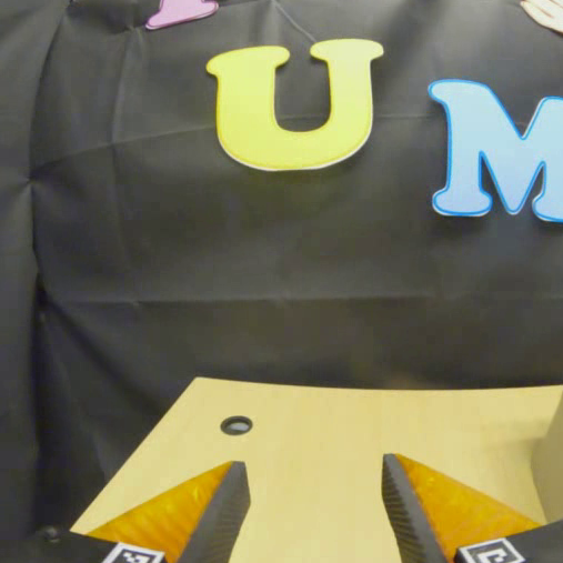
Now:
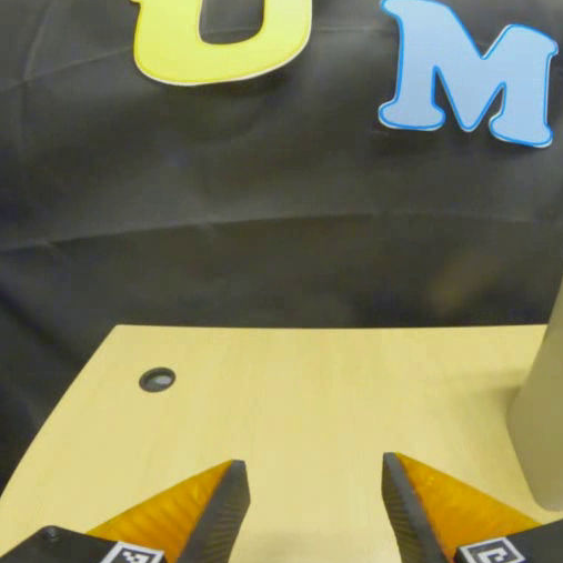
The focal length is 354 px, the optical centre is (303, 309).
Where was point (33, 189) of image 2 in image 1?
[123, 249]
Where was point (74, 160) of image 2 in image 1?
[165, 228]
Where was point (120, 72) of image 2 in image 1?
[205, 147]
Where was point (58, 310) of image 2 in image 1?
[141, 363]
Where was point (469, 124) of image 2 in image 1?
[514, 207]
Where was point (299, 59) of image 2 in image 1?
[363, 149]
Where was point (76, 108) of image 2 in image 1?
[165, 181]
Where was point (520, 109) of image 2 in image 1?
[560, 187]
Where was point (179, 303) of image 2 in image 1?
[254, 361]
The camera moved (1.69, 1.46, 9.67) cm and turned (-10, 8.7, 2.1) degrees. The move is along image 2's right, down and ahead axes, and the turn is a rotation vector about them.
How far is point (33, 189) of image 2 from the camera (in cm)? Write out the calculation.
In image 1: (123, 249)
Lens distortion: too large to triangulate
Depth ≈ 48.7 cm
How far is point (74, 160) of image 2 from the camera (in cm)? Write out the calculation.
In image 1: (165, 228)
Lens distortion: too large to triangulate
Depth ≈ 47.0 cm
